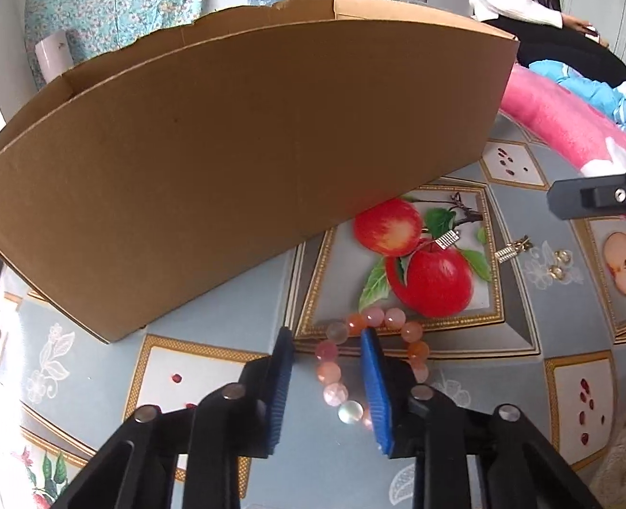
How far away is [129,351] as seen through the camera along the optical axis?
0.125 metres

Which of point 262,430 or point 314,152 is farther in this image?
point 314,152

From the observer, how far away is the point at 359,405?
0.358ft

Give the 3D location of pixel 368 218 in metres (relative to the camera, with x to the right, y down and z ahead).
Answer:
(0.033, -0.022, 0.172)

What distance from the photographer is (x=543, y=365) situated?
0.355 ft

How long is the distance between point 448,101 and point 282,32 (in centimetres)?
10.8

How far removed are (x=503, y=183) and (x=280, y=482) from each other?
0.245 m

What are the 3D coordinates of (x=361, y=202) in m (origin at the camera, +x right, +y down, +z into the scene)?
(0.028, -0.030, 0.165)

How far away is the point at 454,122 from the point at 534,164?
0.128 meters

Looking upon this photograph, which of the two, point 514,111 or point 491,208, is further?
point 514,111

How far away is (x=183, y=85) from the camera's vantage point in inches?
2.67

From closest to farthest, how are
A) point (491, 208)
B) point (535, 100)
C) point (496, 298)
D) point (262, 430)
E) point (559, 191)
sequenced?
point (262, 430) < point (559, 191) < point (496, 298) < point (491, 208) < point (535, 100)

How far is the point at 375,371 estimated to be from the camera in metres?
0.089

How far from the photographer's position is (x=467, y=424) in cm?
6.4

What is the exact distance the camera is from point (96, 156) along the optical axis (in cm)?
6.6

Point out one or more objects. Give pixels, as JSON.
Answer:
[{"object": "bracelet", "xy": [361, 366]}]

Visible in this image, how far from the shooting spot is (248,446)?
2.59 inches

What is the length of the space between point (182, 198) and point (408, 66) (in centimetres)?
10.7
